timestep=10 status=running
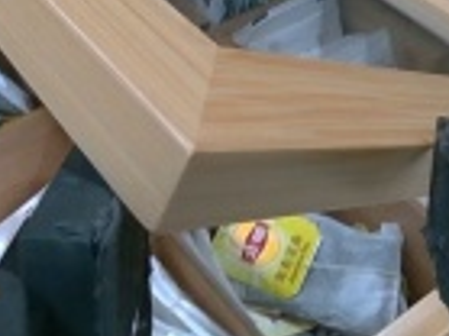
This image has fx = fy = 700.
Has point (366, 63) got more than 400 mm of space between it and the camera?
No.
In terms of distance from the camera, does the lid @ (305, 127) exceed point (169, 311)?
No.
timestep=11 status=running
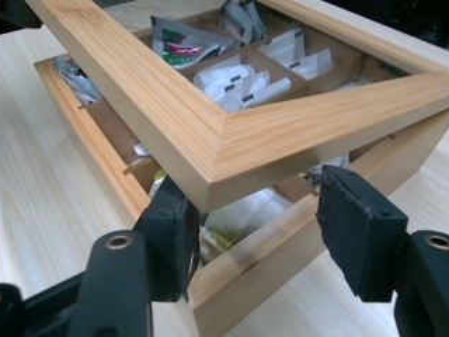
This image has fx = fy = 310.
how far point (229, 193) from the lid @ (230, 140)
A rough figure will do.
Roughly 14 mm.
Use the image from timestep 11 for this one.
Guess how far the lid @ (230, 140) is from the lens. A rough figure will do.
Roughly 80 mm.
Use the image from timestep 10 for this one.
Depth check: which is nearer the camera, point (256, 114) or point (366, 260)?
Point (256, 114).
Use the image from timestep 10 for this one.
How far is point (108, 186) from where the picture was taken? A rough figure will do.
Roughly 82 mm.
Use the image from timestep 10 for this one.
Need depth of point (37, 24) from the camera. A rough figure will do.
Roughly 86 mm.
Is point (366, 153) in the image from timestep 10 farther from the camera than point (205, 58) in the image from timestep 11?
No.
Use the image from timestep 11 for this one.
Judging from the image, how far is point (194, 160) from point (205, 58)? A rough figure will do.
Roughly 194 mm.
